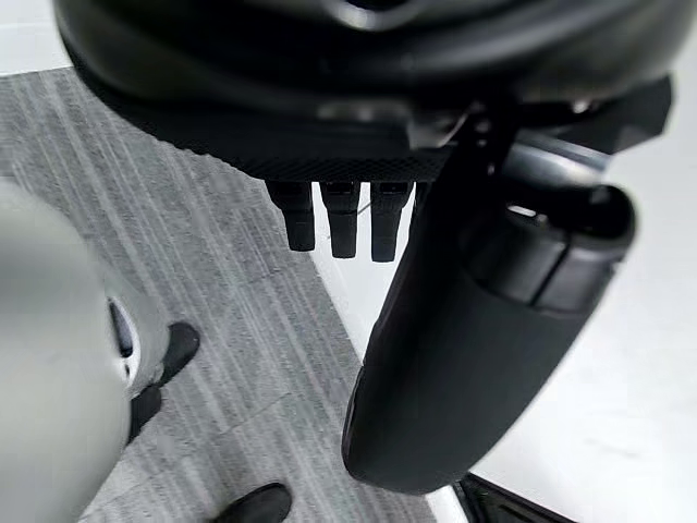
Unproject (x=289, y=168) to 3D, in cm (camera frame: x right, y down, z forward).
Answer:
(-1.6, -2.3, 7.0)

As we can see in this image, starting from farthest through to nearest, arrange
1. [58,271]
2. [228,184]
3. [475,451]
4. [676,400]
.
[228,184] → [676,400] → [58,271] → [475,451]

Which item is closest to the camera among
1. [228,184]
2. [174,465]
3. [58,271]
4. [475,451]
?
[475,451]

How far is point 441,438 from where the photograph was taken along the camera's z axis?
2.47 inches

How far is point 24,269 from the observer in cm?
11.1

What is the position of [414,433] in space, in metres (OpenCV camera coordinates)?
(0.010, 0.030, 0.062)

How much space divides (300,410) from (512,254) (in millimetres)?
632

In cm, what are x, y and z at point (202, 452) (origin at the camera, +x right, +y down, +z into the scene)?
(-26.6, 29.0, 53.3)

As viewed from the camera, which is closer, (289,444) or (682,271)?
(682,271)

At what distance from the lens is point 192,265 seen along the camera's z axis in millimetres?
562

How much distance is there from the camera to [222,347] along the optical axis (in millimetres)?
566

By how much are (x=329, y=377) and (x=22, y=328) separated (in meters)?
0.565

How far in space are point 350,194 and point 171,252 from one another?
54.0 centimetres

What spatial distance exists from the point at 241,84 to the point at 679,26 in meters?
0.086

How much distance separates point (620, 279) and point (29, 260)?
0.308 metres

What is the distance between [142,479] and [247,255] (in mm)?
389

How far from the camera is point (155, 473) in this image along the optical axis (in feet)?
1.652

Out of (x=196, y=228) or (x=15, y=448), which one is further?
(x=196, y=228)

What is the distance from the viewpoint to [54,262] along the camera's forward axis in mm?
124

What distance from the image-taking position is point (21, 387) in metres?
0.098

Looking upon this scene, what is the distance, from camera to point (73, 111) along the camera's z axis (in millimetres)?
514

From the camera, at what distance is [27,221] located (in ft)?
0.401
